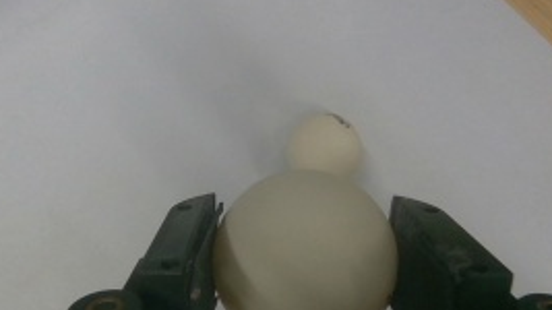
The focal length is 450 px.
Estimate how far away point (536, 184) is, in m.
0.274
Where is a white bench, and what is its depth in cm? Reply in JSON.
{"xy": [27, 147], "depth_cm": 24.2}
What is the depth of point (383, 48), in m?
0.283
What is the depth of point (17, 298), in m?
0.224
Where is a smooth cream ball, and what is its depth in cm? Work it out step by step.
Position in the image: (307, 263)
Edge pixels: (213, 261), (395, 261)
Size in the image = 395 − 213 = 182 px
Actual size ≈ 3.7 cm
Depth = focal length × actual size ÷ size in the image = 450 × 3.7 ÷ 182 = 9.1 cm
